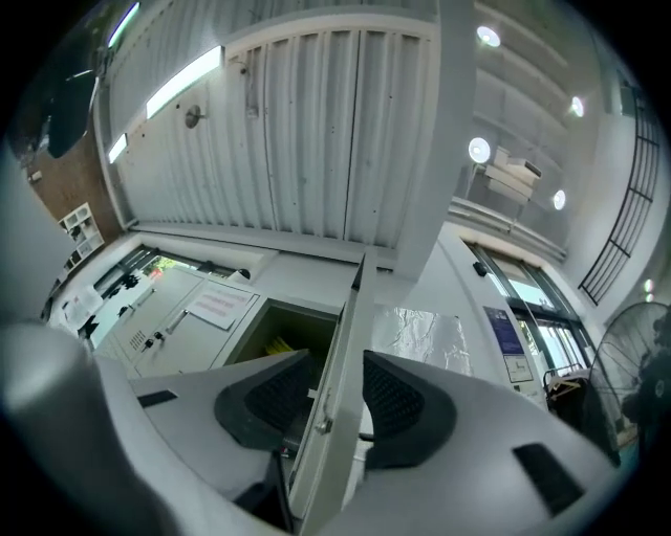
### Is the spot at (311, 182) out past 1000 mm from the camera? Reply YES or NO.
YES.

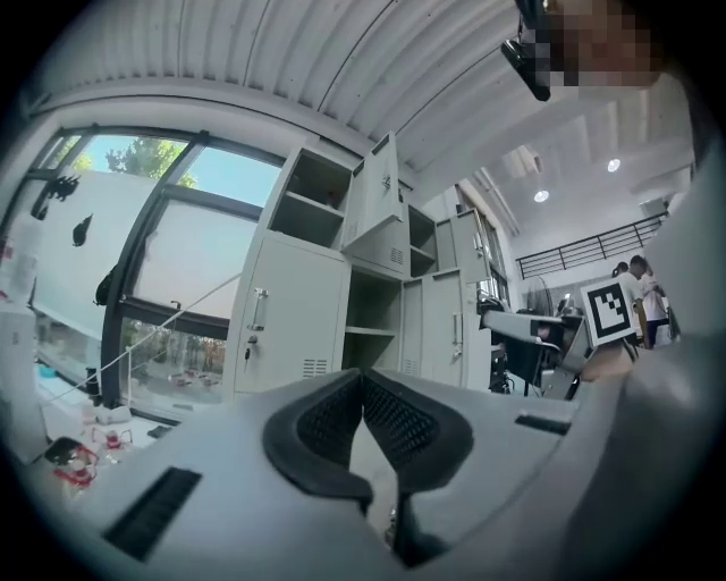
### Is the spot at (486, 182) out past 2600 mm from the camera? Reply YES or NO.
YES.

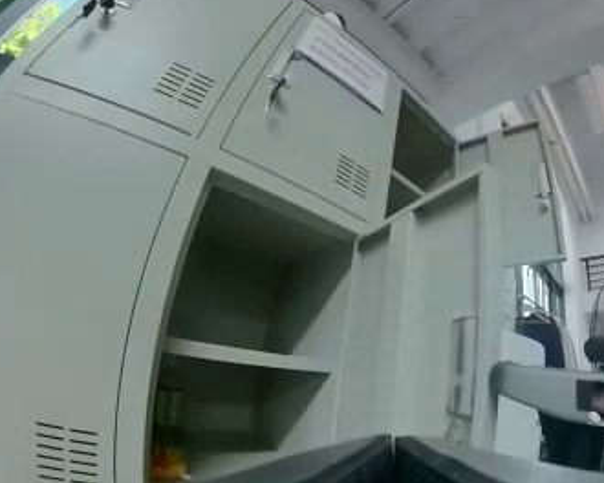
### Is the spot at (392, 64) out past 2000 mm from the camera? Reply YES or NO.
NO.

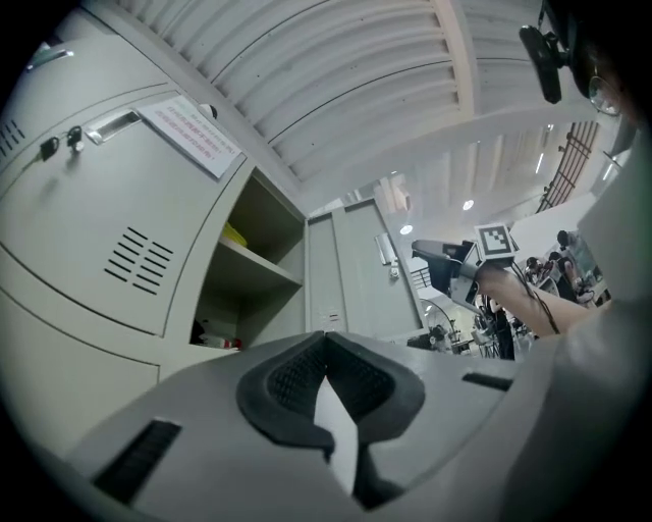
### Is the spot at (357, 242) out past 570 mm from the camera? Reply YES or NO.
NO.

